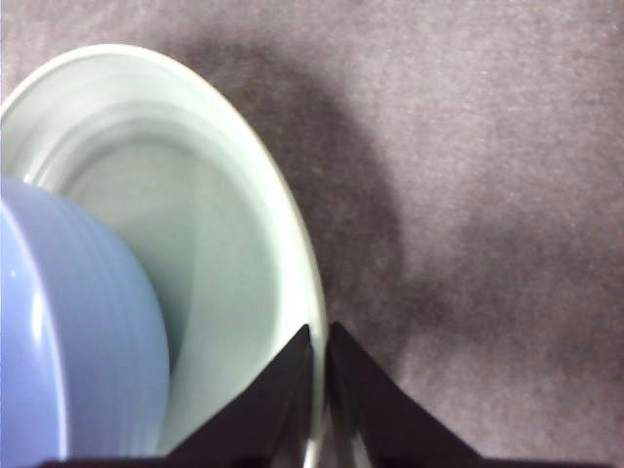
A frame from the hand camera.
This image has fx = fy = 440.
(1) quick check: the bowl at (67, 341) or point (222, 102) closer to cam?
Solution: The bowl at (67, 341), by the look of it.
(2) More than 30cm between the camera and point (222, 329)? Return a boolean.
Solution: False
